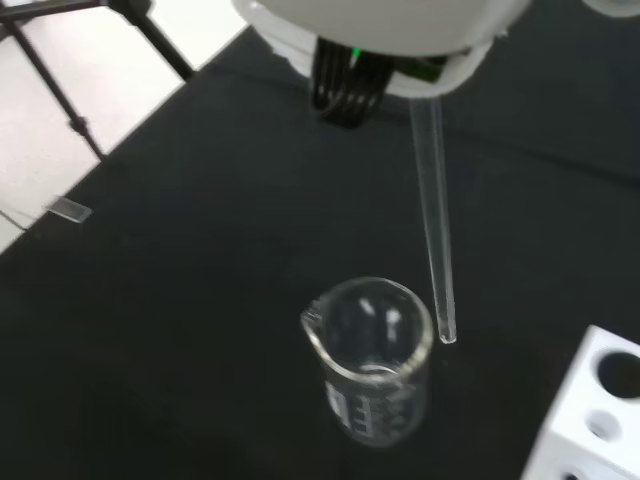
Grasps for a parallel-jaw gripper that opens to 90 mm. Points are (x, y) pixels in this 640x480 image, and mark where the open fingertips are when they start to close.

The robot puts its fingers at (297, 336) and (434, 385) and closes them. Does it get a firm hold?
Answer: Yes

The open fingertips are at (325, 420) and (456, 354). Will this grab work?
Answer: Yes

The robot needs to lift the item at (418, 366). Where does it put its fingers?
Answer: [[295, 356], [443, 346]]

